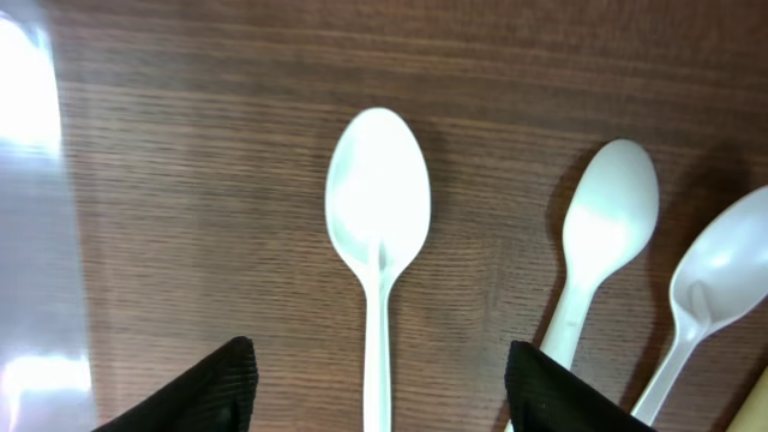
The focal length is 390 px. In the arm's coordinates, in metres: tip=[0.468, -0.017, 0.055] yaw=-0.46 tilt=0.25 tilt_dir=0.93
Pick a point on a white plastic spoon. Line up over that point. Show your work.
White plastic spoon: at (612, 215)
Going straight down, the gripper lands at: (374, 278)
Gap right in the picture ≈ 0.087 m
Gap up in the picture ≈ 0.027 m
Picture right, in the arm's axes = (cos(yaw), sin(yaw)) = (cos(-0.46), sin(-0.46)) = (0.896, -0.444)
Picture up, in the arm's axes = (-sin(yaw), cos(yaw)) = (0.444, 0.896)
Move = gap right × picture right + gap up × picture up = 0.087 × (0.896, -0.444) + 0.027 × (0.444, 0.896) = (0.090, -0.014) m
New position = tip + move = (0.468, -0.017) + (0.090, -0.014) = (0.558, -0.031) m
Distance to move = √(0.090² + (-0.014)²) = 0.091 m
Already lined up (within 0.02 m)? 0.091 ≥ 0.02, so no
